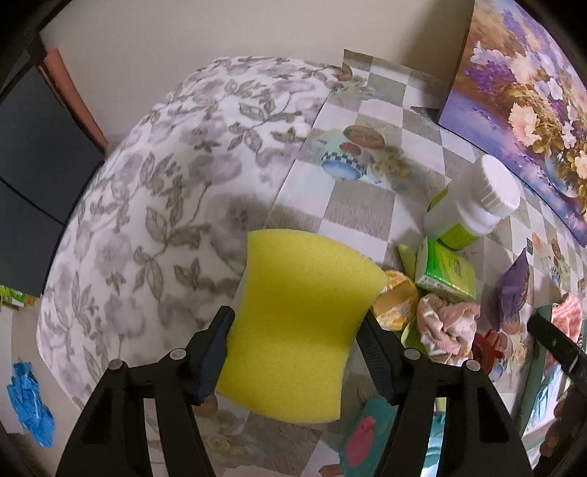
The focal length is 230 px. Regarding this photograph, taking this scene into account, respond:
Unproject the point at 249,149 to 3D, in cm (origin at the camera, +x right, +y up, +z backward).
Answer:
(-5.1, 11.9, -24.1)

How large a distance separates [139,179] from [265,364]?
0.280 meters

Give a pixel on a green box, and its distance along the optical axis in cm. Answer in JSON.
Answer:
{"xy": [447, 271], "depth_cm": 15.9}

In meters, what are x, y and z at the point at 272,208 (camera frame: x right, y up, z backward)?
(-0.020, 0.042, -0.215)

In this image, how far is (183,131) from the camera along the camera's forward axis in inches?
10.24

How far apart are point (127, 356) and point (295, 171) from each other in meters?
0.267

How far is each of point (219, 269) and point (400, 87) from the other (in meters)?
0.391

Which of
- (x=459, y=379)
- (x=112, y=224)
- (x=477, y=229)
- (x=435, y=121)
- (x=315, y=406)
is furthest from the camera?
(x=435, y=121)

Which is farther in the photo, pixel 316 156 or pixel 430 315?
pixel 316 156

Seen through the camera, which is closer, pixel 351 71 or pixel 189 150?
pixel 189 150

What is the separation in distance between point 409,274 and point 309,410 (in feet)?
0.494

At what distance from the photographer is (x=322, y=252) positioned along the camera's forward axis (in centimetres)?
10.5

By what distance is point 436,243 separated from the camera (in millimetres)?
179

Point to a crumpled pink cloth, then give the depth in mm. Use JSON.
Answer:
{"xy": [447, 326], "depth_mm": 133}

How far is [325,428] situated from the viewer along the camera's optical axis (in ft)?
0.489

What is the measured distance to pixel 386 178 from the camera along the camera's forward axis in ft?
0.740

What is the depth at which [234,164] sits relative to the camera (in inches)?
9.22

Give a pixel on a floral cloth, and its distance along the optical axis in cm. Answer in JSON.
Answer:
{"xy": [165, 205], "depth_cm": 22.0}

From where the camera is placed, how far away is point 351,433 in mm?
140

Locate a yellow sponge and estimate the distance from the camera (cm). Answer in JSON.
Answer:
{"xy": [301, 312], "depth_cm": 9.6}

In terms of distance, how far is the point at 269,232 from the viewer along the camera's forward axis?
11.1 centimetres

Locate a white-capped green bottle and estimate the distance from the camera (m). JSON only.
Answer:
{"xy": [473, 205], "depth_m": 0.130}

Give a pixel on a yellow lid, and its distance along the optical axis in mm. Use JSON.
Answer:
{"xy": [400, 301], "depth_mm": 167}
